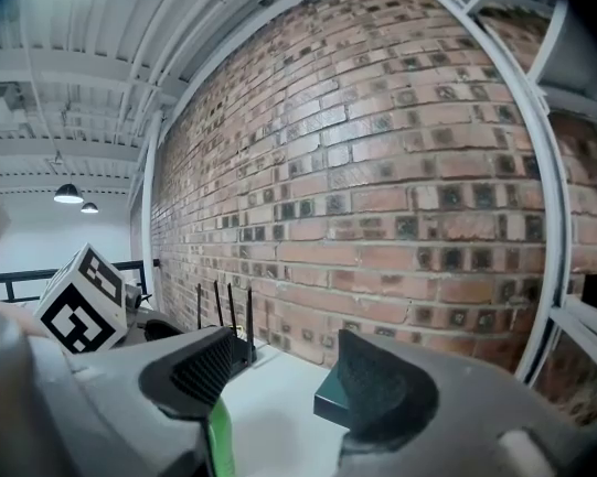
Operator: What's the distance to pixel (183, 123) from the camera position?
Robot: about 104.0 centimetres
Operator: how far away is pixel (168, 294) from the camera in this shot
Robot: about 123.4 centimetres
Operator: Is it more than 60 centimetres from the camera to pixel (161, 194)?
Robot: yes
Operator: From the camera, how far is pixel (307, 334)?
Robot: about 44.5 centimetres
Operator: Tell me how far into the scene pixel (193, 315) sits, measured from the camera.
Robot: about 89.8 centimetres
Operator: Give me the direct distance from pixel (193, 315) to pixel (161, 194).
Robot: about 122.6 centimetres
